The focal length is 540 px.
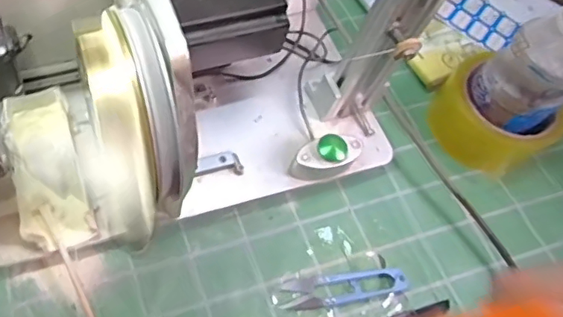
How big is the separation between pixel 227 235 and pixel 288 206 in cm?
6.0

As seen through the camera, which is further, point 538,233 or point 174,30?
point 538,233

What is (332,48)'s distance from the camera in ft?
1.793

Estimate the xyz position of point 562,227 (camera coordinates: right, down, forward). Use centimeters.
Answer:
(23.0, 5.5, 52.7)

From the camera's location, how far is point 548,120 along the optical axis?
1.645ft

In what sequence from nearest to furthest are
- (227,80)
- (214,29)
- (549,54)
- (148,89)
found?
(148,89) < (214,29) < (549,54) < (227,80)

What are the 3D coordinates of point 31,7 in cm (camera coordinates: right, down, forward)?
(-20.1, -12.1, 39.4)

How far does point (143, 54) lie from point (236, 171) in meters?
0.199

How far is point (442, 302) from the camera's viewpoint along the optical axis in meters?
0.469

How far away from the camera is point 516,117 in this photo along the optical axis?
49.9 cm

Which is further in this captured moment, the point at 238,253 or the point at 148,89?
the point at 238,253

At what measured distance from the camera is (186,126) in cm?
29.0

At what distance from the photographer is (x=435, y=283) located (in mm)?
479

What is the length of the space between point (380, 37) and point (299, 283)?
0.655 feet

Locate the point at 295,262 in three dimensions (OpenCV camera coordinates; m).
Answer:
(0.008, 0.083, 0.460)

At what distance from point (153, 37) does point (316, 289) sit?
0.855 feet

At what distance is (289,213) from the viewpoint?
1.554 feet

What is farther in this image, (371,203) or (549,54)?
(371,203)

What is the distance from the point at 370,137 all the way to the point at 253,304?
178 millimetres

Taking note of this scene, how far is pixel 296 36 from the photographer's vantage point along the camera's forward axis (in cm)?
52.5

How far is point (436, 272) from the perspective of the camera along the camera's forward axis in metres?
0.482

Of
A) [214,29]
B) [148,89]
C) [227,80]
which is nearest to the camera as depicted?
[148,89]

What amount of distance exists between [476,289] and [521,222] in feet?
0.262
